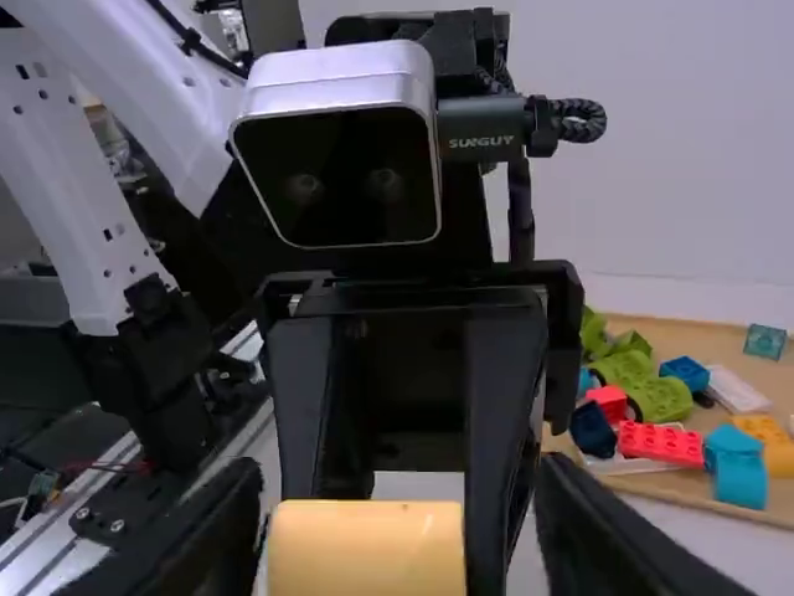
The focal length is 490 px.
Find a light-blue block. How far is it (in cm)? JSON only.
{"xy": [741, 481], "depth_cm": 37.0}
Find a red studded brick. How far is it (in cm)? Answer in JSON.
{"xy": [659, 442], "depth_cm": 41.1}
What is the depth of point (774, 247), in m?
0.629
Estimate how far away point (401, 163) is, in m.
0.105
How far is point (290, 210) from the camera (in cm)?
12.1
